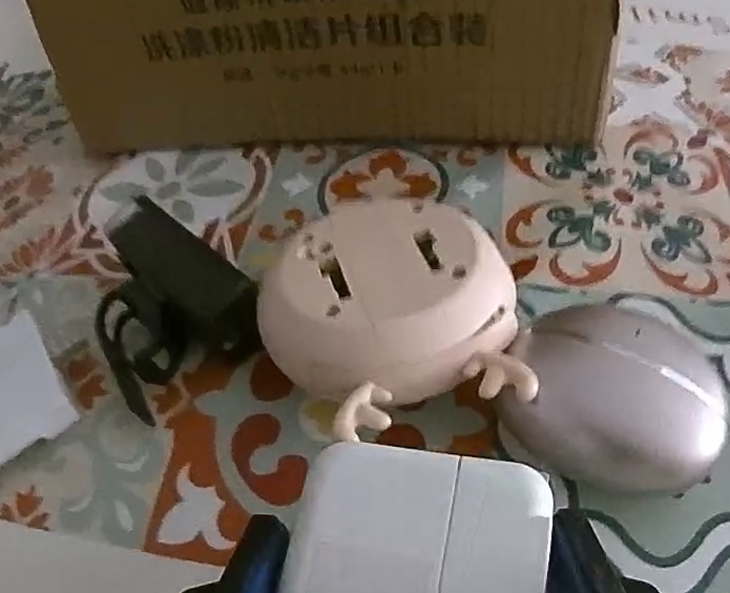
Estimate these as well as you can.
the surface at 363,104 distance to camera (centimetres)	25
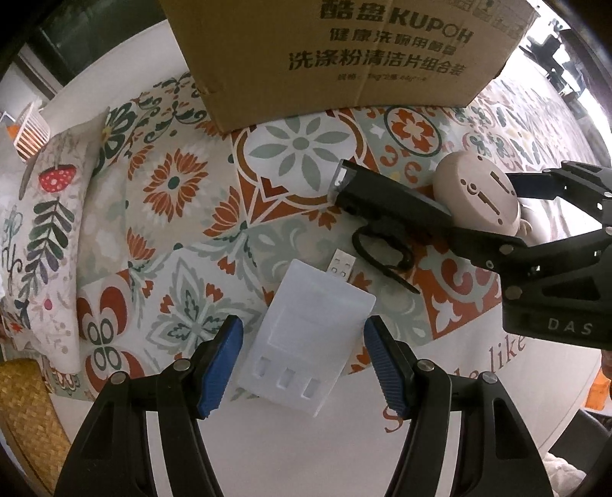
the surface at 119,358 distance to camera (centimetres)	12
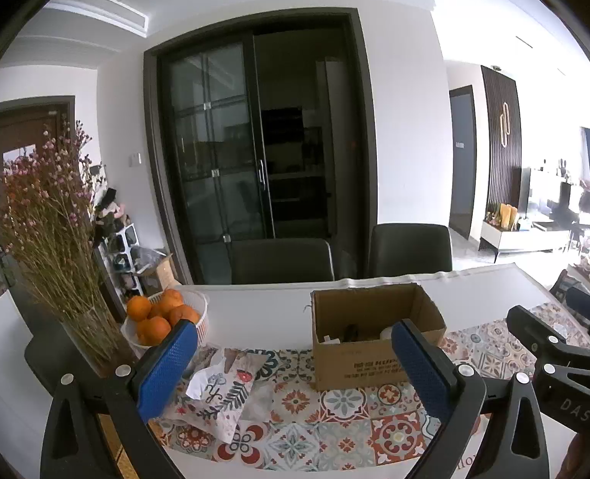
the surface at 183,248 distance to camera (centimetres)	180
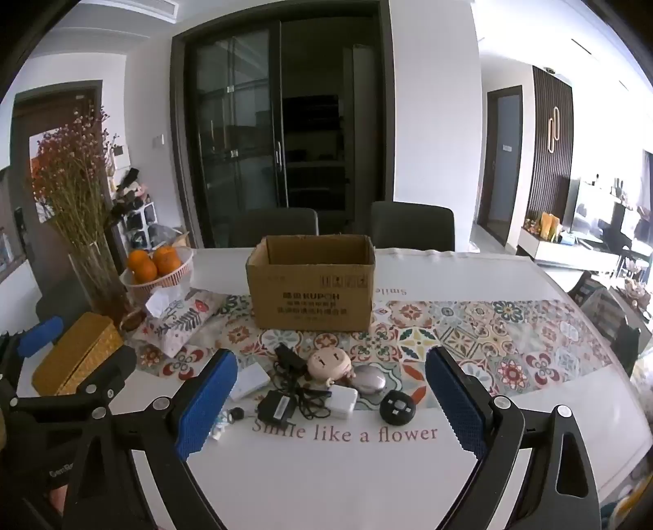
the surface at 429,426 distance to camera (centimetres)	31
